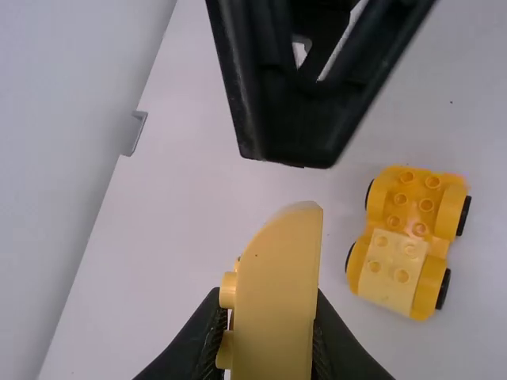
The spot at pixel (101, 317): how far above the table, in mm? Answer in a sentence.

Its height is 0 millimetres.

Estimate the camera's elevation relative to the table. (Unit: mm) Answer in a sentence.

It's 244 millimetres up.

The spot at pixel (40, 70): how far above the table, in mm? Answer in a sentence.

It's 112 millimetres up.

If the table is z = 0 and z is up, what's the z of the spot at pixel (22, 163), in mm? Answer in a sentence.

Its height is 95 millimetres.

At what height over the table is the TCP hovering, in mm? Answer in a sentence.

The drop is 158 millimetres.

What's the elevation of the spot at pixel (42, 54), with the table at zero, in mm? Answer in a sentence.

It's 115 millimetres up.

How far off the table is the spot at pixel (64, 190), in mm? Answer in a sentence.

Its height is 40 millimetres.

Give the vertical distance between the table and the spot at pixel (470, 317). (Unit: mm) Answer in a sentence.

Its height is 0 millimetres.

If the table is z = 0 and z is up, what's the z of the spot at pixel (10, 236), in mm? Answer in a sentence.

It's 78 millimetres up.

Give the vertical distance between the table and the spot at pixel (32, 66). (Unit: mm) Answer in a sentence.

Its height is 120 millimetres.

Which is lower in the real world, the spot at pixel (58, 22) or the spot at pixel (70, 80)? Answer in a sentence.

The spot at pixel (70, 80) is lower.

